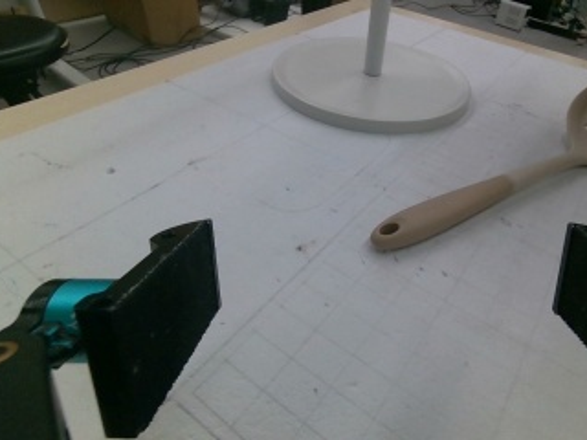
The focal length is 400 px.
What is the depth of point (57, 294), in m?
0.07
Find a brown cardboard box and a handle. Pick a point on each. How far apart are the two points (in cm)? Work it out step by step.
Brown cardboard box: at (158, 21), depth: about 192.1 cm
Handle: at (422, 220), depth: about 25.5 cm
Difference across the image: about 136.7 cm
Depth difference = 192.1 - 25.5 = 166.6 cm
Total distance = sqrt(difference across the image^2 + depth difference^2) = sqrt(136.7^2 + 166.6^2) = 215.5 cm
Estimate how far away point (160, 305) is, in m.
0.07
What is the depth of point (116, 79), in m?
0.39
